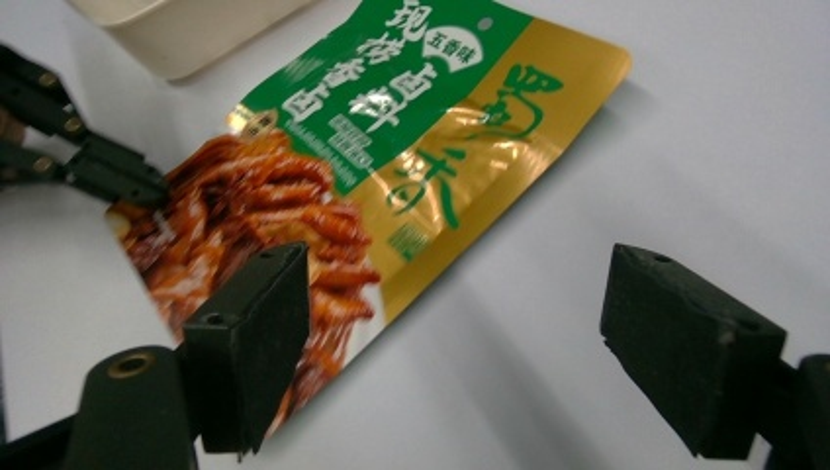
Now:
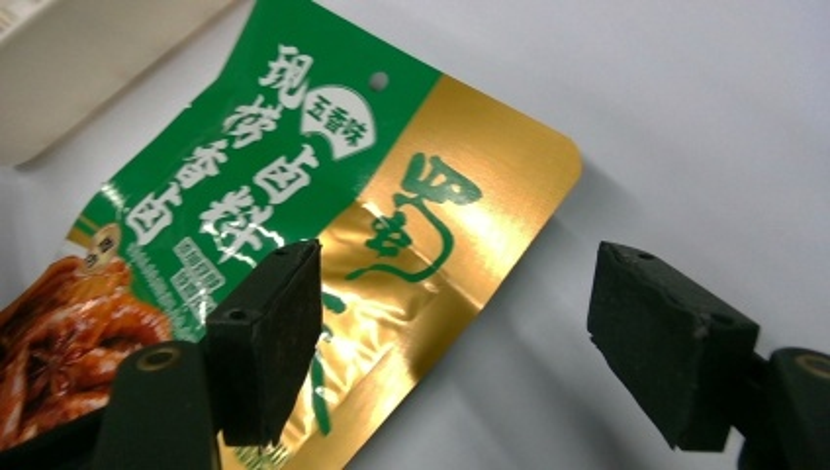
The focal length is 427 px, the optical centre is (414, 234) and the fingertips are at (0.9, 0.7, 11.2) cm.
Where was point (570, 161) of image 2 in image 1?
[624, 62]
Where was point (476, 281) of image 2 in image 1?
[559, 135]
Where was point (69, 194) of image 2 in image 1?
[220, 98]
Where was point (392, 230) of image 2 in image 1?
[497, 111]
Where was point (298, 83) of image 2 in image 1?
[419, 24]
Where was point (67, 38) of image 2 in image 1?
out of view
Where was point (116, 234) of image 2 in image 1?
[273, 115]
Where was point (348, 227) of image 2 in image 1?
[463, 111]
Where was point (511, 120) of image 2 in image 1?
[585, 42]
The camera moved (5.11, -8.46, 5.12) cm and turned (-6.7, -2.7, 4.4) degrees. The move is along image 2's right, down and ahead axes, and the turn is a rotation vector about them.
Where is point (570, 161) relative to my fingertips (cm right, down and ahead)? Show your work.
Same point in image 1: (624, 62)
Lens distortion: small
Without the rotation = (624, 62) rotated by (6.7, 2.7, -4.4) degrees = (646, -23)
Shift in y = -23 - 161 = -184 px
Pixels from centre = -23 - 234 = -257 px
Depth = (focal length × move down - pixels from centre × move ahead) / shift = (427 × (-8.46) - (-257) × 5.12) / (-184) = (-3612.42 - (-1315.84)) / (-184) = -2296.58 / (-184) = 12.5 cm
Right of the camera = (x - centre x) × depth / focal length = (570 - 414) × 12.5 / 427 = 4.6 cm
Down from the camera = (y - centre y) × depth / focal length = (161 - 234) × 12.5 / 427 = -2.1 cm
From the fingertips = (right, down, depth) - fingertips = (4.6, -2.1, 12.5) - (0.9, 0.7, 11.2) = (3.7, -2.8, 1.3) cm
Between the fingers? no
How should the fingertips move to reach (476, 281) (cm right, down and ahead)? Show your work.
Same point in image 1: (559, 135)
Lens distortion: small
Without the rotation = (559, 135) rotated by (6.7, 2.7, -4.4) degrees = (577, 66)
Shift in y = 66 - 281 = -215 px
Pixels from centre = 66 - 234 = -168 px
Depth = (focal length × move down - pixels from centre × move ahead) / shift = (427 × (-8.46) - (-168) × 5.12) / (-215) = (-3612.42 - (-860.16)) / (-215) = -2752.26 / (-215) = 12.8 cm
Right of the camera = (x - centre x) × depth / focal length = (476 - 414) × 12.8 / 427 = 1.9 cm
Down from the camera = (y - centre y) × depth / focal length = (281 - 234) × 12.8 / 427 = 1.4 cm
From the fingertips = (right, down, depth) - fingertips = (1.9, 1.4, 12.8) - (0.9, 0.7, 11.2) = (1.0, 0.7, 1.6) cm
Between the fingers? maybe
